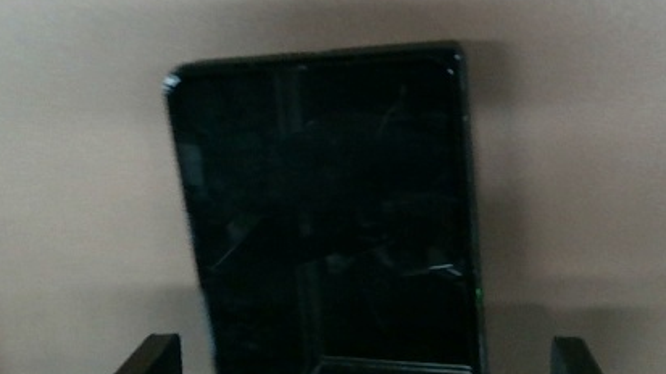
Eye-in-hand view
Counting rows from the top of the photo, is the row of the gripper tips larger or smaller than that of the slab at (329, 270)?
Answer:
larger
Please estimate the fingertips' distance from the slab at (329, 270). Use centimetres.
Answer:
4.0
